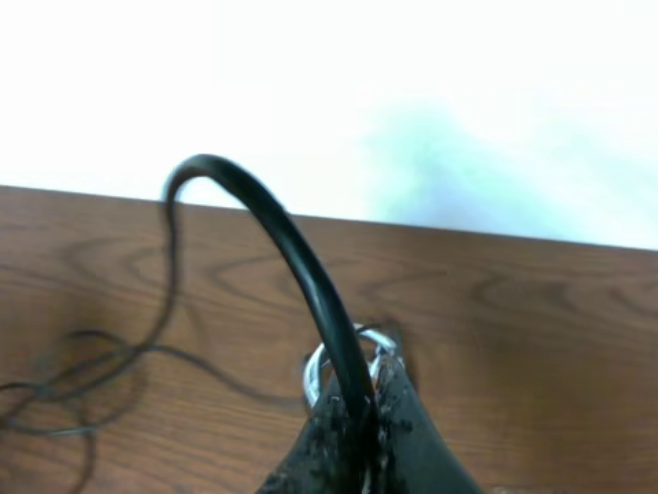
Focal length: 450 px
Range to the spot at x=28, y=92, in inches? 19.8
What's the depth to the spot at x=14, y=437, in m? 0.475
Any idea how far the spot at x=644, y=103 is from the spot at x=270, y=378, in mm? 462
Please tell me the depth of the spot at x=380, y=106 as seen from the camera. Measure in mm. 433
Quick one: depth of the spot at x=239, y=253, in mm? 587
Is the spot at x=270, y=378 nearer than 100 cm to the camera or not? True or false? True
